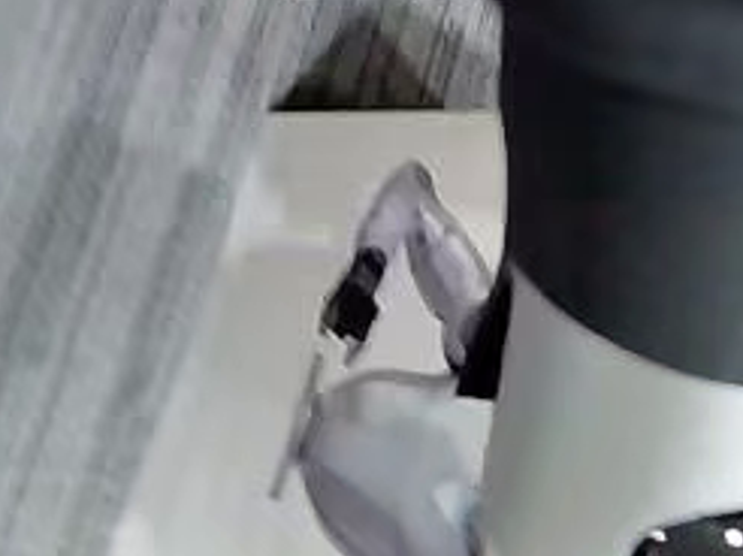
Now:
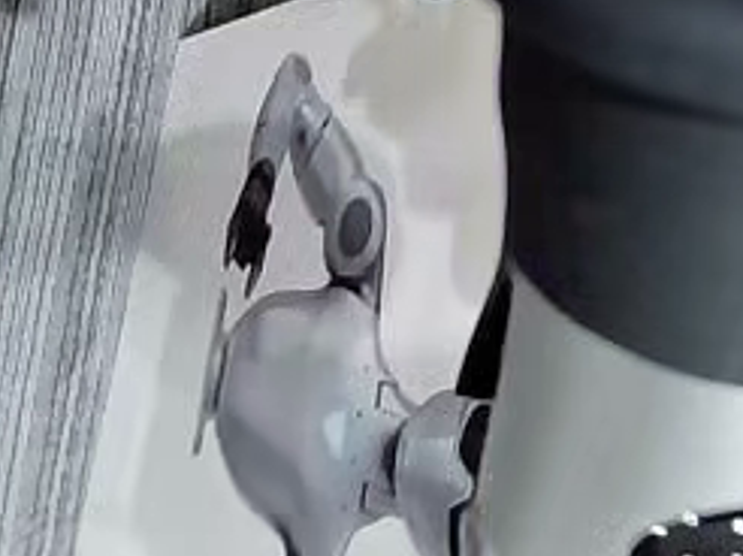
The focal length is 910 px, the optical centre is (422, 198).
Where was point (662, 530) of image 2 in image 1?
on the gripper
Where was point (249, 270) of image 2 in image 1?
[350, 342]
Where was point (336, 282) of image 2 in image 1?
[454, 371]
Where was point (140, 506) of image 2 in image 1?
[190, 536]
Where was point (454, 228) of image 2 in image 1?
hidden
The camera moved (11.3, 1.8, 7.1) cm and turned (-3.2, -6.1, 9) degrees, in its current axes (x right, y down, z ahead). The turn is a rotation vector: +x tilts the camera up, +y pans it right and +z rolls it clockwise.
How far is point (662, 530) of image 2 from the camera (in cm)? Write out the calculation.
Same point in image 1: it moves with the camera, so can't triangulate
Depth ≈ 8.8 cm
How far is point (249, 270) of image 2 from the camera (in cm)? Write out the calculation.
Same point in image 1: (350, 342)
Lens distortion: small
Corrected for the turn = (350, 342) rotated by (3.2, 6.1, -9) degrees = (466, 292)
Disparity in x = 466 − 249 = 217 px
Pixels from centre = 466 − 422 = 44 px
Depth = (focal length × move right − pixels from centre × move ahead) ÷ disparity = (910 × 11.3 − 44 × 7.1) ÷ 217 = (10283 − 312.4) ÷ 217 = 9970.6 ÷ 217 = 45.9 cm
